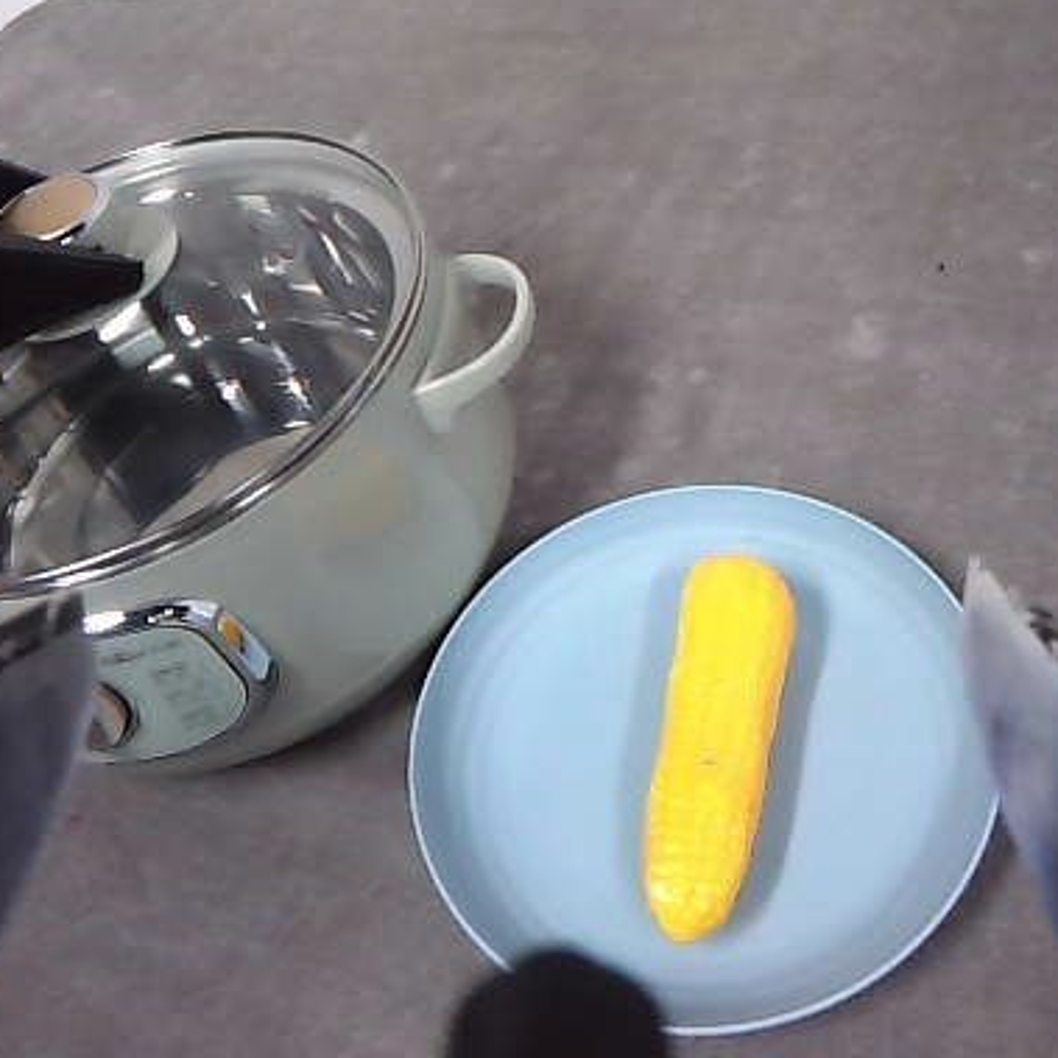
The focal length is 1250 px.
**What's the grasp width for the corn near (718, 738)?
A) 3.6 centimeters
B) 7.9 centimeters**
A

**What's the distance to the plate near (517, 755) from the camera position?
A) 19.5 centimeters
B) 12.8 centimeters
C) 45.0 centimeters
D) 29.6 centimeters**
C

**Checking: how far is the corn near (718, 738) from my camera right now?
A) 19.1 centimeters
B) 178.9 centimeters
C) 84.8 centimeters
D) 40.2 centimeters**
D

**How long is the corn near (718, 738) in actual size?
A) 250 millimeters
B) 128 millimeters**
B

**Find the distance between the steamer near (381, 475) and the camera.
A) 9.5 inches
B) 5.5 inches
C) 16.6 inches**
C

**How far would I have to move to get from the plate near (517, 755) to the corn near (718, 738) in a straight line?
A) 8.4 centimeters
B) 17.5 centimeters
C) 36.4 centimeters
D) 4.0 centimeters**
A

